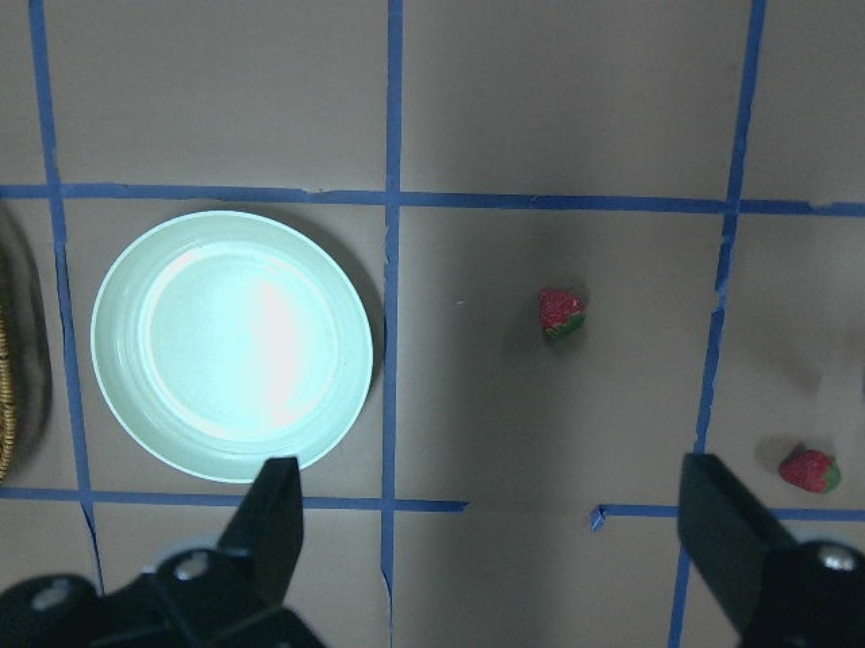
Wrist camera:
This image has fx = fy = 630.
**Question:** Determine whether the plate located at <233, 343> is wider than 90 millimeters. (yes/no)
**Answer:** yes

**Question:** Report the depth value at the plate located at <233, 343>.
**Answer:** 46.3 centimeters

